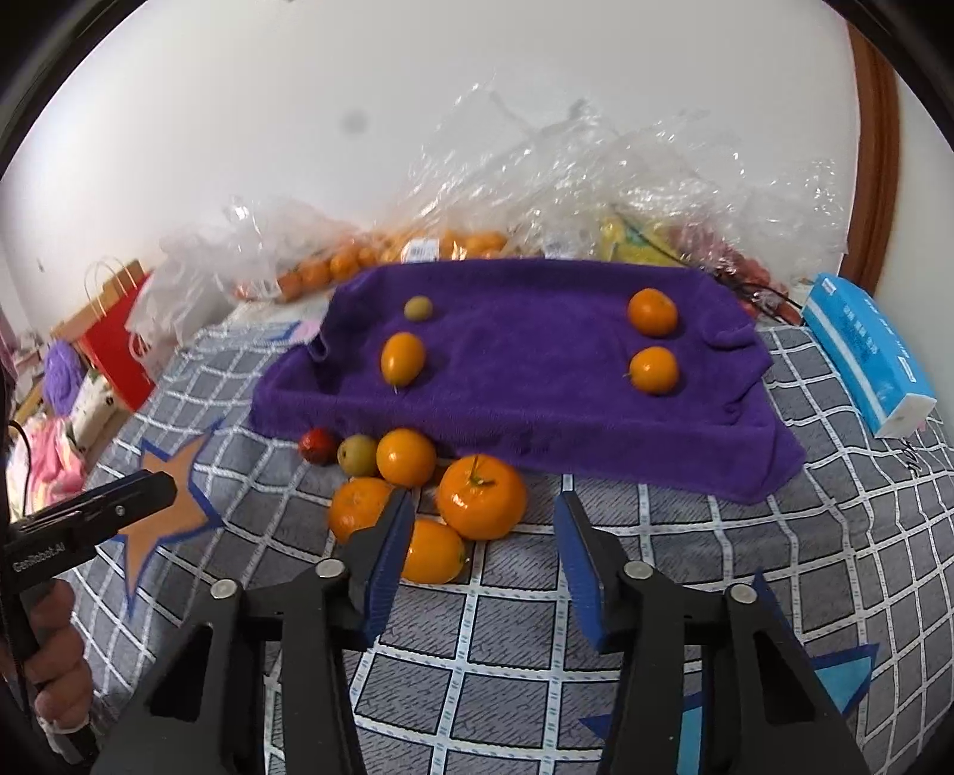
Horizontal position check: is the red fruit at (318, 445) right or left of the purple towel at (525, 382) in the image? Left.
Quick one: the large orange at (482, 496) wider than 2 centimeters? Yes.
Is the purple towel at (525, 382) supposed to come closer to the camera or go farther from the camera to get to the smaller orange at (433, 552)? Closer.
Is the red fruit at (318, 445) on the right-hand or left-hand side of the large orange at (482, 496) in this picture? Left.
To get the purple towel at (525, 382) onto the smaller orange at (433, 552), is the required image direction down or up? Down.
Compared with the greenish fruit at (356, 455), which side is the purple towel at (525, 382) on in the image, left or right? Right.
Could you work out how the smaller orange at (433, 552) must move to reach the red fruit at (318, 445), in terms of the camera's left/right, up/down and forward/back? 8.2 centimeters left, 4.1 centimeters up, 6.1 centimeters forward.
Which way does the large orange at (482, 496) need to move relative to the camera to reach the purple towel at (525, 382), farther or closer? Farther.
